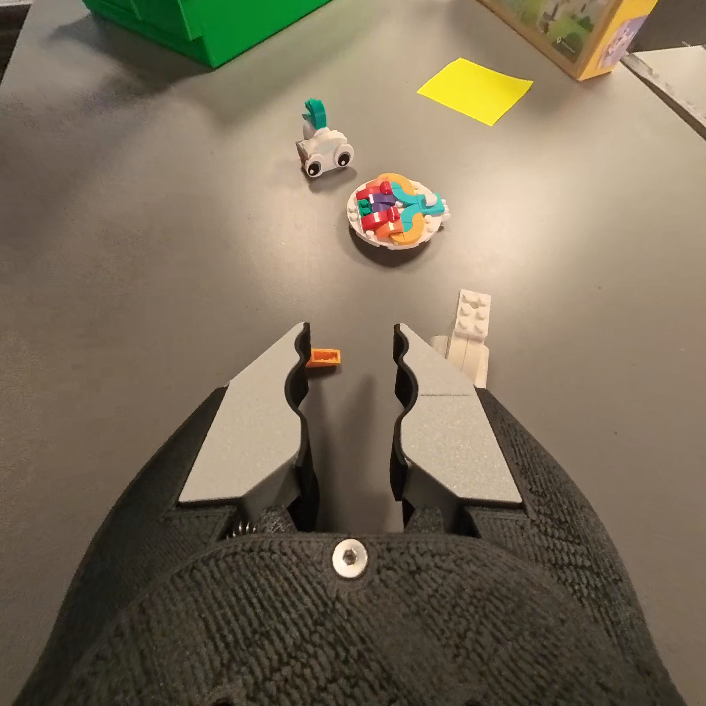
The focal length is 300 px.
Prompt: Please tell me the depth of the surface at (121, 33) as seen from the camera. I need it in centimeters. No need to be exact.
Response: 30 cm

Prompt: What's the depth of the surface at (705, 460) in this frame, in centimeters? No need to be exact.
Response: 15 cm

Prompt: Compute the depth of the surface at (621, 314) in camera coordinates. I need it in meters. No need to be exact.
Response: 0.18 m

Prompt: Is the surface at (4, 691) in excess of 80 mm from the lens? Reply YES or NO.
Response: YES

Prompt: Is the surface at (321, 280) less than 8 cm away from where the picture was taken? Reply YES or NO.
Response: NO

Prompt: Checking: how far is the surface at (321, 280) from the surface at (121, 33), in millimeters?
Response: 370 mm

